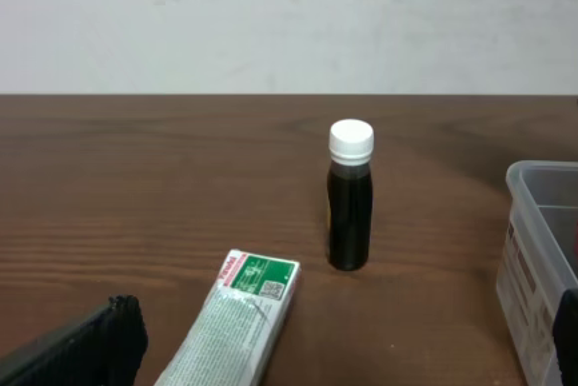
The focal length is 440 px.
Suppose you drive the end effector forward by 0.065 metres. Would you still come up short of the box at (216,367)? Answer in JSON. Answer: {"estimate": true}
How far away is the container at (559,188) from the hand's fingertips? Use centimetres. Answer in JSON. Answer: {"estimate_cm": 23.8}
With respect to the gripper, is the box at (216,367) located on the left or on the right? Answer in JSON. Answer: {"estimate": "left"}
